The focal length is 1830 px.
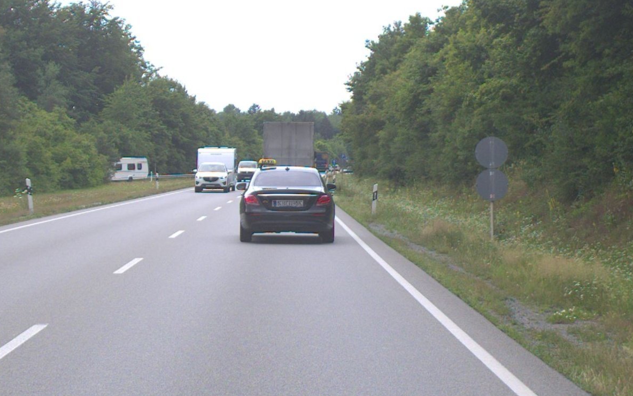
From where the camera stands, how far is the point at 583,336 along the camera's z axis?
1682 centimetres

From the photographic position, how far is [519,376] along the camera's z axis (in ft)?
43.2

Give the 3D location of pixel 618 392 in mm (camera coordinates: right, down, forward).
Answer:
(2021, 1292, 12293)

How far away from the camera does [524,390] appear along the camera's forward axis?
1235cm

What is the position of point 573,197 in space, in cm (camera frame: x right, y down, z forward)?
(651, -1, 4642)

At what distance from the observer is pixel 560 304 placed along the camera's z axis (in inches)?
794

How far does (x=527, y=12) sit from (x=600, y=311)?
2689 cm

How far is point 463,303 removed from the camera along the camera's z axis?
19.8 meters

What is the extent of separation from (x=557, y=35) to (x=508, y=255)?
647 inches

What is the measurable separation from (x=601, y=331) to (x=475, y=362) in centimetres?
291

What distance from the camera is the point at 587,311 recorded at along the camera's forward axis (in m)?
19.1

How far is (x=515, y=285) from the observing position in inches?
918

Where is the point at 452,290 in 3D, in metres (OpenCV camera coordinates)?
(1.62, 1.10, 21.96)

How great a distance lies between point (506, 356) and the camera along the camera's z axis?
1452cm

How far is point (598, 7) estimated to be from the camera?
36.1 metres

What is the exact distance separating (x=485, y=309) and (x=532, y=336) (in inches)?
116
